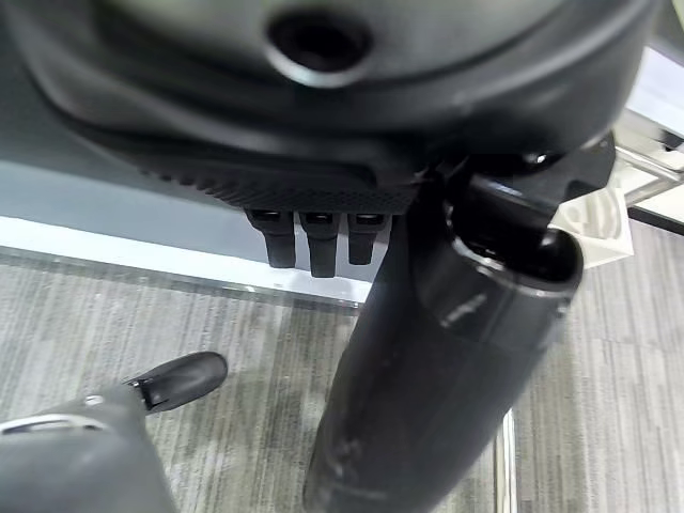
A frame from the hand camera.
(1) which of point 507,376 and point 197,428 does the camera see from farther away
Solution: Point 197,428
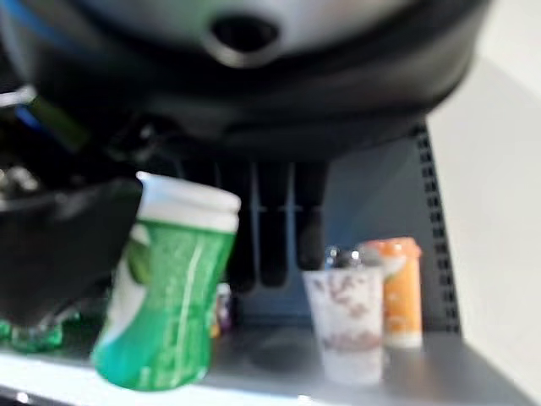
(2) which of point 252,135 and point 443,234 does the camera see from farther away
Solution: Point 443,234
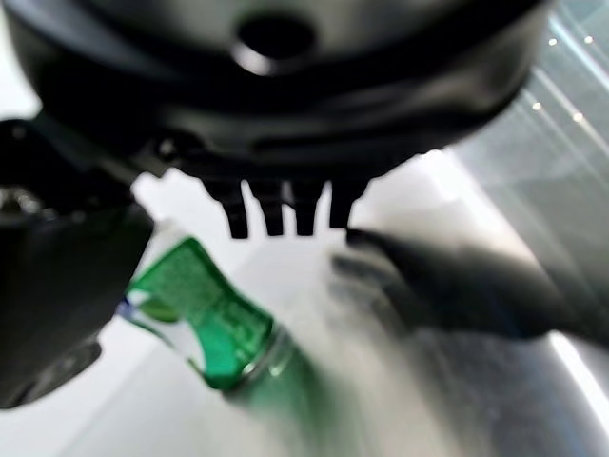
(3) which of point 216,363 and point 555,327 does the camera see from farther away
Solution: Point 216,363
